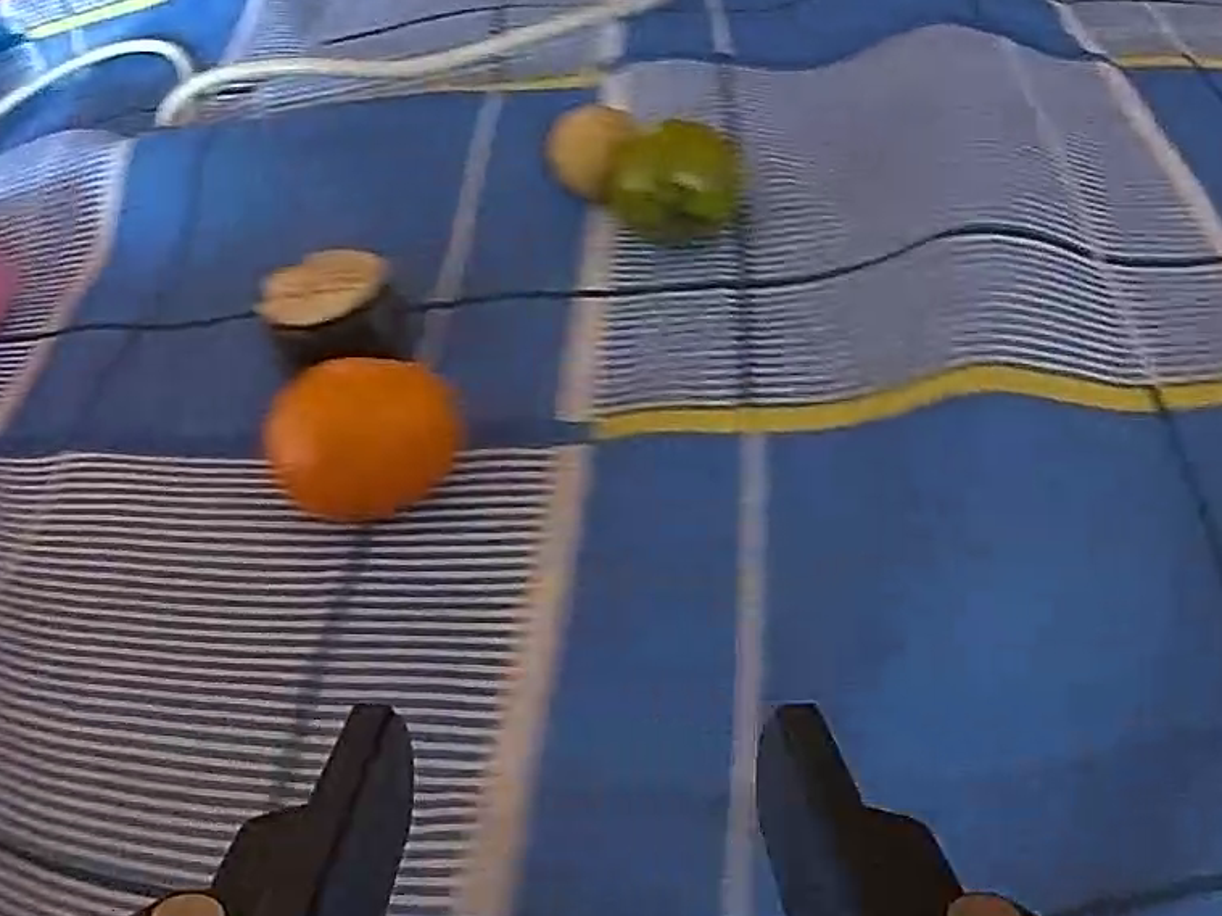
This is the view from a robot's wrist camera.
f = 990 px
Figure out whether the tangerine seen at <358, 433> or the green fruit seen at <680, 179> is nearer the camera. Answer: the tangerine
gripper aperture needed for the green fruit seen at <680, 179>? Answer: 33 mm
How wide should I open the fingers to get around the tangerine seen at <358, 433>? Answer: 40 mm
Camera-to-small tan round fruit seen at <582, 150> range? Answer: 260 mm
Could you tell me how far apart the small tan round fruit seen at <582, 150> and the tangerine seen at <358, 433> really are? Answer: 118 mm
